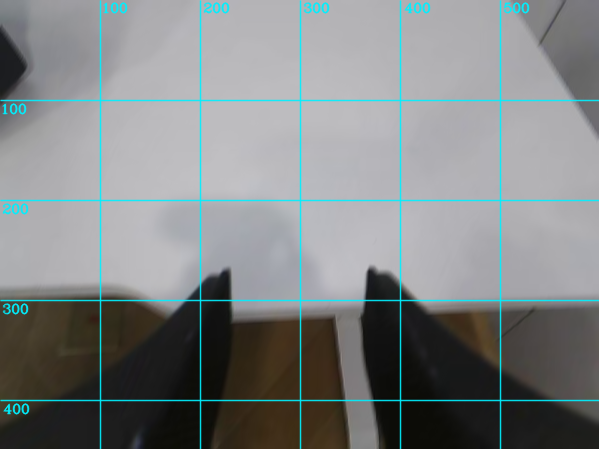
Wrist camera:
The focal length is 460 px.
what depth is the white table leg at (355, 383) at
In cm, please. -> 106.7 cm
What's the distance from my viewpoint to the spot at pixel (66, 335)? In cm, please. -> 104.2 cm
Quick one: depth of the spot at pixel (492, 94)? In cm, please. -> 48.7 cm
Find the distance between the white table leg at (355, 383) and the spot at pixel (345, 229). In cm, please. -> 80.5 cm
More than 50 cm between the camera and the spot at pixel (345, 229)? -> no
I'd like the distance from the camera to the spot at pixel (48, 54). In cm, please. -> 45.8 cm
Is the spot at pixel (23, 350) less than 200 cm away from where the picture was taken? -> yes
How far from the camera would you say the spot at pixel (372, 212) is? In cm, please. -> 38.2 cm
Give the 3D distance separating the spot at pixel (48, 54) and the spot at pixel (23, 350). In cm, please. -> 81.7 cm
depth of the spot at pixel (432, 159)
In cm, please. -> 42.3 cm
